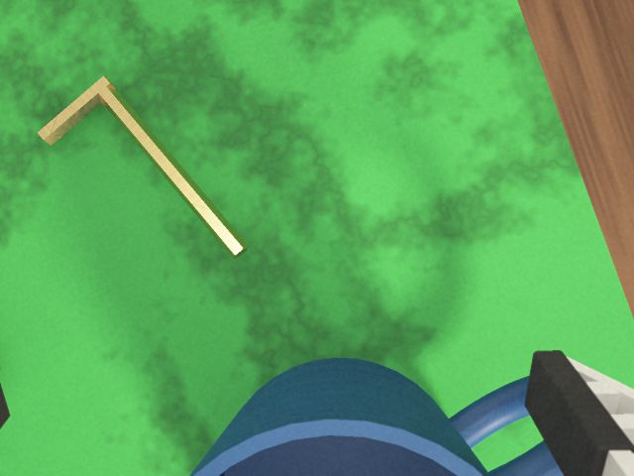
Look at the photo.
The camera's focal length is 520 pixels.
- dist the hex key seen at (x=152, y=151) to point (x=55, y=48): 2.2 in
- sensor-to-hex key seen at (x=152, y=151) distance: 6.9 in
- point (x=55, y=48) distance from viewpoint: 7.4 in
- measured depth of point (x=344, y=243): 7.0 in
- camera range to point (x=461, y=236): 6.9 in
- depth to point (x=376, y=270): 6.9 in
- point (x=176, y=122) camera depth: 7.2 in
